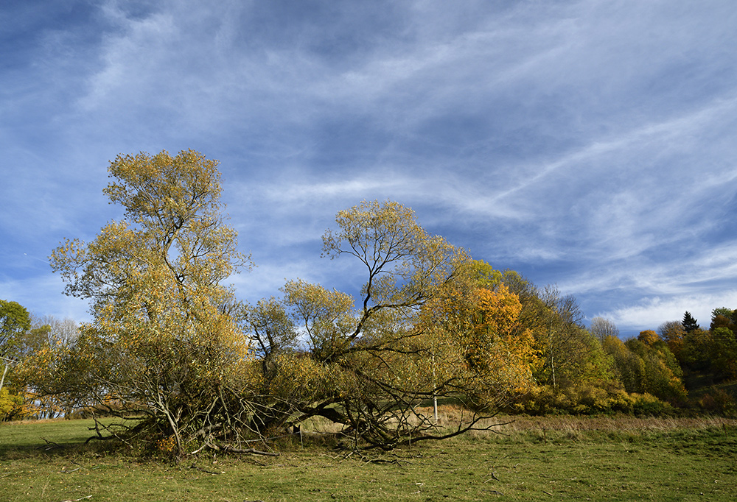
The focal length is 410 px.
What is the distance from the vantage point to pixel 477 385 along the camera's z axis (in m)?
18.2

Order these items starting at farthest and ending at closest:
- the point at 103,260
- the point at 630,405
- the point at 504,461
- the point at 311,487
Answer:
the point at 630,405 > the point at 103,260 > the point at 504,461 > the point at 311,487

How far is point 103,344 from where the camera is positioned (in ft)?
51.8

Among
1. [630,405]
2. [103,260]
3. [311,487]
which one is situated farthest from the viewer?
[630,405]

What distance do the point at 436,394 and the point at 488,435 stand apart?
5597 millimetres

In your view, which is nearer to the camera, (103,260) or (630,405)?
(103,260)

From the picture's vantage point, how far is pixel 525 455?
16.1 meters

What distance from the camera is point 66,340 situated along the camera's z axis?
56.9ft

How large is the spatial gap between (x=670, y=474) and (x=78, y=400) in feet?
67.7

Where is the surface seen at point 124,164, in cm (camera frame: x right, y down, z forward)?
(-1242, -441, 2109)

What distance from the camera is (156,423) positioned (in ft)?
55.3

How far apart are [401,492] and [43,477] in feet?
35.7

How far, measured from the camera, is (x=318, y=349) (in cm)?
2014

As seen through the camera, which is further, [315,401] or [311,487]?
[315,401]

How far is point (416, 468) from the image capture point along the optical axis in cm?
1407

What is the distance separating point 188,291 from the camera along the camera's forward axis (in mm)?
17578

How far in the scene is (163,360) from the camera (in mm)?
15422

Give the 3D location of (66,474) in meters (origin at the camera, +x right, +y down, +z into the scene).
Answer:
(-9.48, 7.03, 13.00)

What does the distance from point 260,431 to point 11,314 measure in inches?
1587

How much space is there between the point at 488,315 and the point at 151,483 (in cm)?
2932

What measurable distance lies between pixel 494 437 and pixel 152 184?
22.1 metres

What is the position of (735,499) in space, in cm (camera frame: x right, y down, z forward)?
(784, 531, 883)
